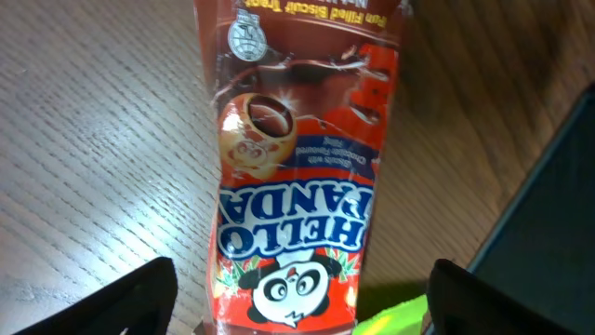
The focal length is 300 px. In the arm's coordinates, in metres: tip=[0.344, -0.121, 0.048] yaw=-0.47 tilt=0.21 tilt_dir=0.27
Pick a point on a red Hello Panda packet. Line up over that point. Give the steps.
Red Hello Panda packet: pixel (297, 159)
Going straight down, the gripper lands at: (292, 252)
Error right in the image ≈ 0.002 m
Error up in the image ≈ 0.034 m
Image right, in the arm's axes = (cos(yaw), sin(yaw)) = (cos(-0.47), sin(-0.47)) = (0.892, -0.453)
Image up, in the arm's axes = (-sin(yaw), cos(yaw)) = (0.453, 0.892)
Move = error right × image right + error up × image up = 0.002 × (0.892, -0.453) + 0.034 × (0.453, 0.892) = (0.017, 0.029) m
New position = tip + move = (0.344, -0.121) + (0.017, 0.029) = (0.361, -0.092) m
Distance to move = √(0.017² + 0.029²) = 0.034 m
Lined up before the move (within 0.02 m)? 0.034 ≥ 0.02, so no
